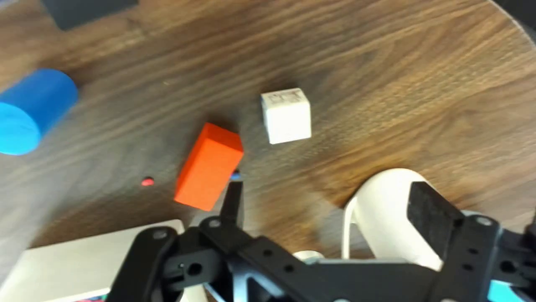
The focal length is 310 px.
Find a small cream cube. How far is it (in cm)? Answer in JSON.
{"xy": [288, 117], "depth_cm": 22.1}
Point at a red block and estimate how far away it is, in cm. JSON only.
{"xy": [209, 167], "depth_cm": 22.8}
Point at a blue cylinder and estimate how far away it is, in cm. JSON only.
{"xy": [37, 109], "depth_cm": 16.4}
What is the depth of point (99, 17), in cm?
18.9
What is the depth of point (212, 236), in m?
0.109
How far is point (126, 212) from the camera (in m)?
0.273
